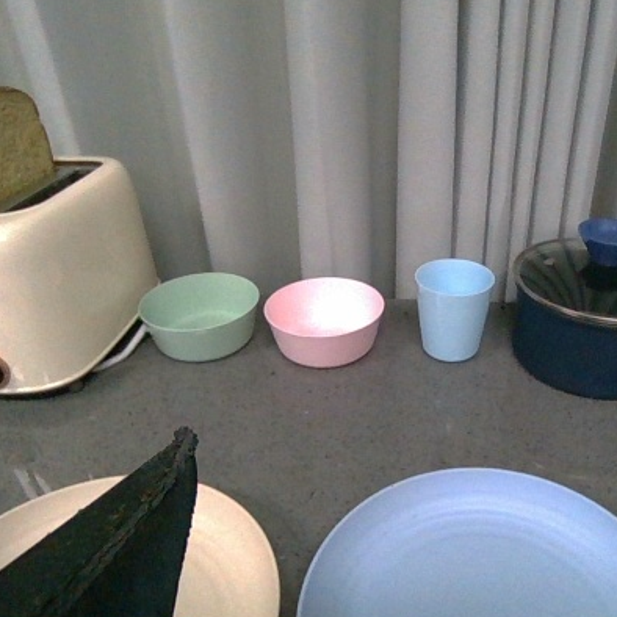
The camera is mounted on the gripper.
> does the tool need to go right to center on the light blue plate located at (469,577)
yep
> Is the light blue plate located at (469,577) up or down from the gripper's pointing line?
down
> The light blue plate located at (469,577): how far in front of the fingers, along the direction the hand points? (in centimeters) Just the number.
18.8
